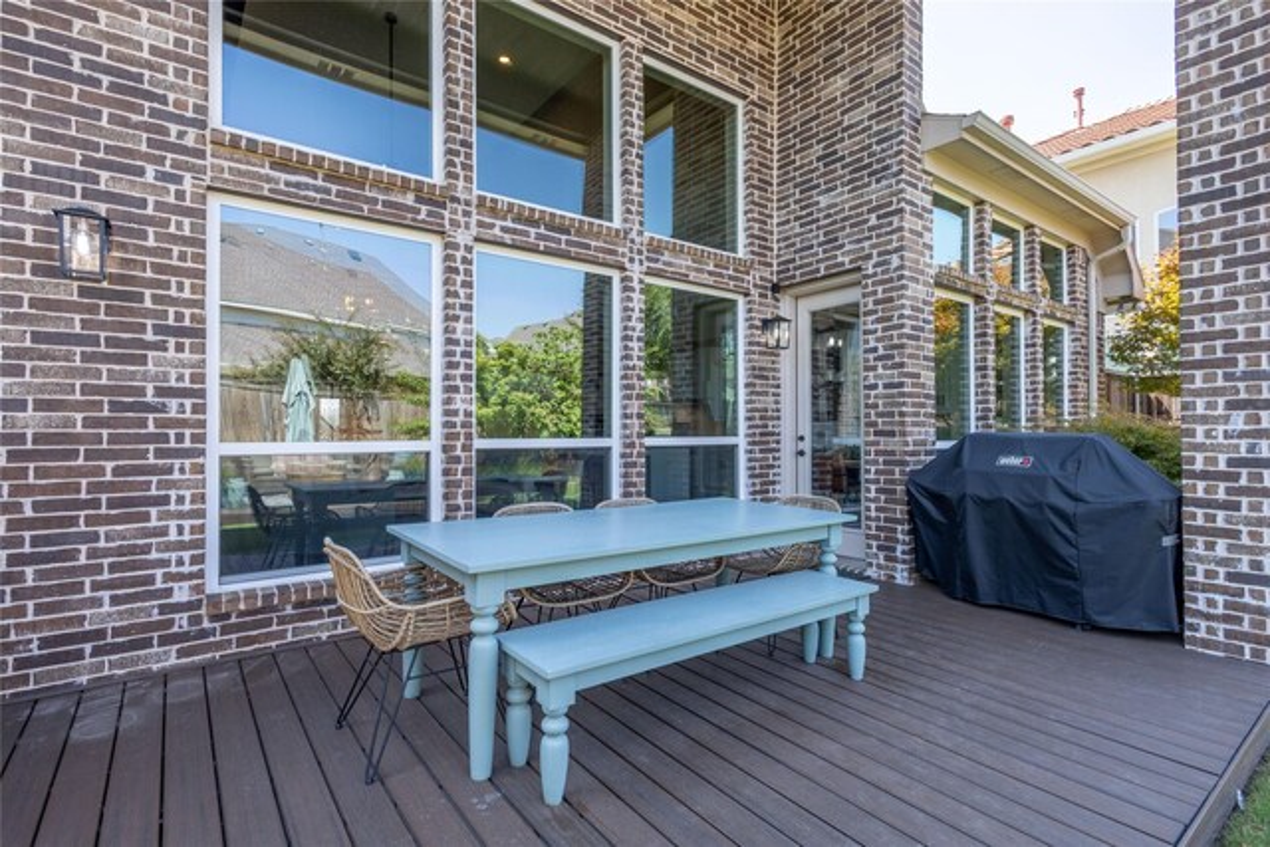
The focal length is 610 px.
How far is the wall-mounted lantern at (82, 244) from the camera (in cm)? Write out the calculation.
Endpoints: (82, 206), (82, 280)
Physical span ≈ 34.6 cm
Apparent span = 280 - 206 = 74 px
Depth = focal length * physical span / apparent span = 610 * 34.6 / 74 = 285.2 cm
